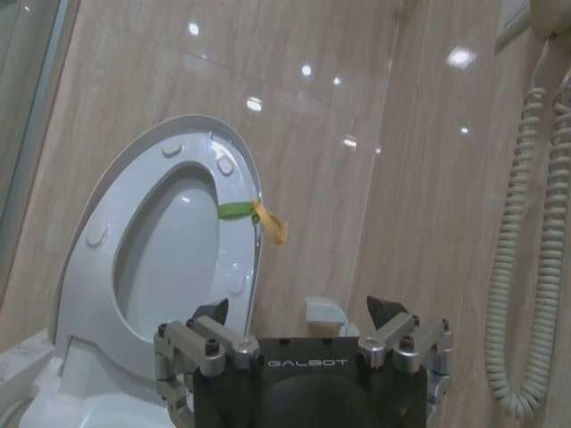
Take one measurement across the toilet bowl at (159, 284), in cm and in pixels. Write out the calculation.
True size ≈ 37.2 cm
Opposite edges: (67, 258), (250, 310)
Size in pixels = √((250 − 67)² + (310 − 258)²) = 190 px
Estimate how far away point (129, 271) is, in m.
0.62
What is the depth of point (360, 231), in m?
0.98
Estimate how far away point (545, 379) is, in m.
0.29
